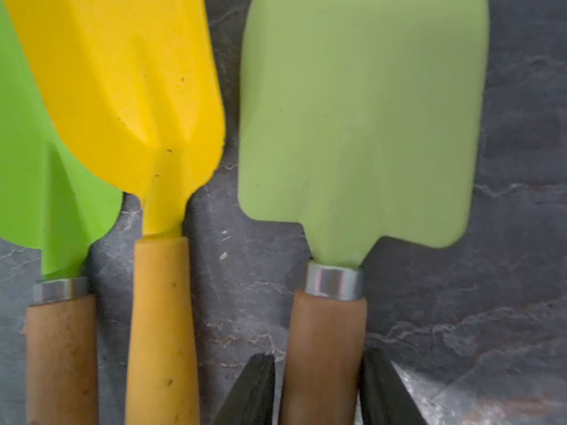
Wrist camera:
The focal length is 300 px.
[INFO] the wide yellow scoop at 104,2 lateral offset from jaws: left by 0.071 m
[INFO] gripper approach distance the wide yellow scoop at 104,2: 0.054 m
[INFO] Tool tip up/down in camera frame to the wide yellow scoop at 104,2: up
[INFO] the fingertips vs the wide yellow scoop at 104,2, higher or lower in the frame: lower
